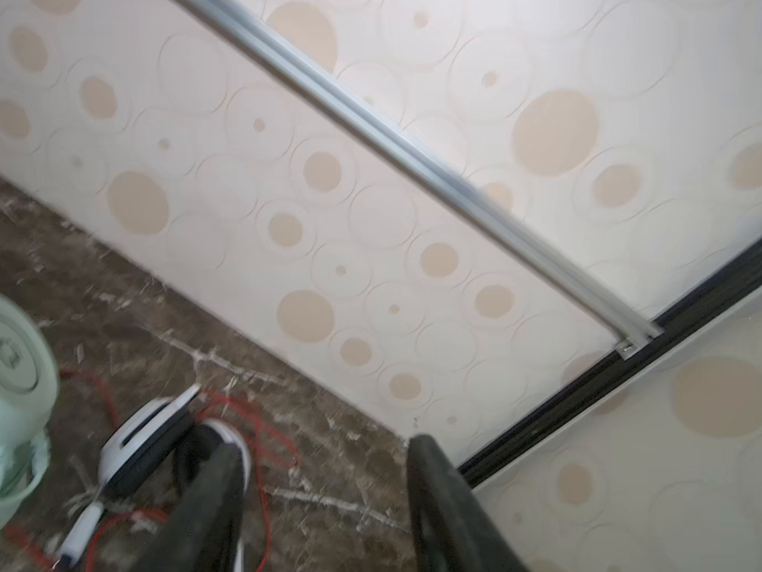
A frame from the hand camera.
Q: What depth would a depth sensor at the camera report for the white-and-black headphones at (150, 440)?
A: 60.6 centimetres
B: 99.2 centimetres
C: 37.0 centimetres
A: C
Q: Could you tell me how far to the left or right the white-and-black headphones at (150, 440) is from the fingers?
A: 17.0 centimetres to the left
B: 17.0 centimetres to the right
A: A
